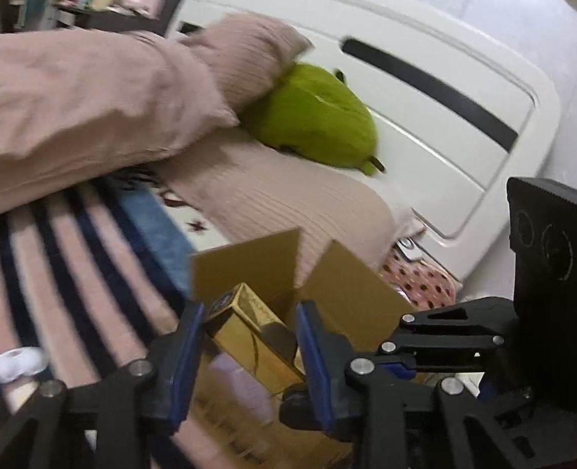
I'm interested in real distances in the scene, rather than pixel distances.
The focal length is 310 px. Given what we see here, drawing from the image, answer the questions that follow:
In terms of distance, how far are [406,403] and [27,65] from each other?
1.983 feet

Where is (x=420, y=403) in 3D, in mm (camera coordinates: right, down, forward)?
(38, 46, 71)

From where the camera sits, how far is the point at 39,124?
314 mm

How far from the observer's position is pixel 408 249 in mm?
694

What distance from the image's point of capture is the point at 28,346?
0.230m

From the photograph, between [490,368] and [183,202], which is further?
[183,202]

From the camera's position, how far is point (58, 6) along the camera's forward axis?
47.43 inches

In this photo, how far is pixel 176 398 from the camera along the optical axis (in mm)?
70

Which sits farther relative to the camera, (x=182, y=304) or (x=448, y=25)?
(x=448, y=25)

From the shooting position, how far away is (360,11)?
700mm

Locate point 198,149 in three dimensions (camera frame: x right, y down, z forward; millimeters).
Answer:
(-177, -170, 582)

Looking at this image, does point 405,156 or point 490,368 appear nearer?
point 490,368

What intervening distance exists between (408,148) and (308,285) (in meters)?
0.549

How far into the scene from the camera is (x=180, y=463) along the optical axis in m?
0.223

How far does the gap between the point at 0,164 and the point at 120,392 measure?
1.395 feet

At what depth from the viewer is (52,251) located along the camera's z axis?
13.42 inches

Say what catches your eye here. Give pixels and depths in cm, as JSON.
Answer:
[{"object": "striped bed blanket", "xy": [0, 291], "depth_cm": 25.3}]

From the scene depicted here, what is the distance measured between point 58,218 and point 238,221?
30.2cm
